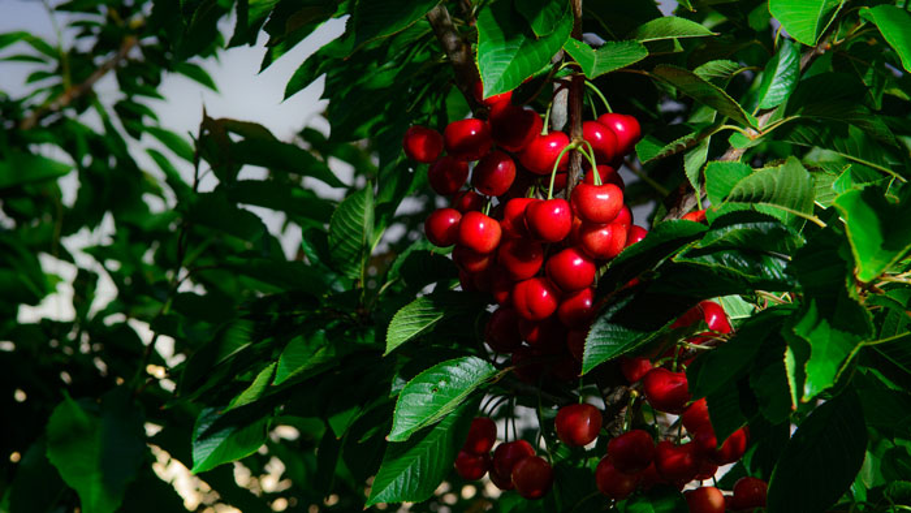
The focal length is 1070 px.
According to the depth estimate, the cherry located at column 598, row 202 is 44.8 cm from the camera.
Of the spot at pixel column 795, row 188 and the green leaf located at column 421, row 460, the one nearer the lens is the spot at pixel column 795, row 188.
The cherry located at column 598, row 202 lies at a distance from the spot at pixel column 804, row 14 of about 11.9 cm.
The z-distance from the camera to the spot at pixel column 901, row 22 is 45.3 cm.
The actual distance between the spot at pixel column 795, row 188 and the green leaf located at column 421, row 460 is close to 20.9 cm.
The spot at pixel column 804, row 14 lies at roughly 45.3 cm from the camera.
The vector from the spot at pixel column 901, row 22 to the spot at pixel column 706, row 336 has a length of 15.7 cm.
